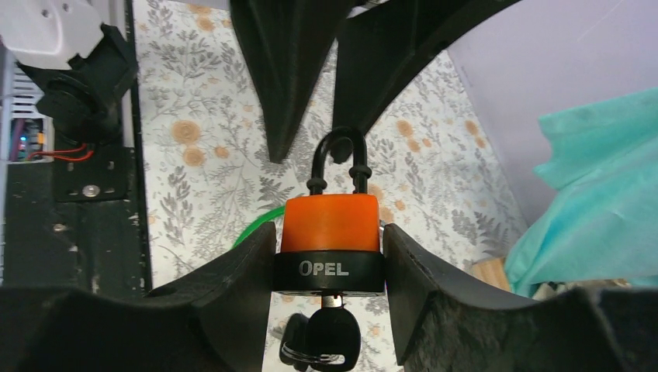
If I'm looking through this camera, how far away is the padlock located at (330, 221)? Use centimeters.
14 cm
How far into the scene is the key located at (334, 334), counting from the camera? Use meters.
0.13 m
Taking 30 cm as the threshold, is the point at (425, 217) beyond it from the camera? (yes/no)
yes
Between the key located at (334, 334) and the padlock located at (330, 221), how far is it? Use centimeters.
4 cm
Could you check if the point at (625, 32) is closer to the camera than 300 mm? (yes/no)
no
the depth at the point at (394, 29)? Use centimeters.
15 cm
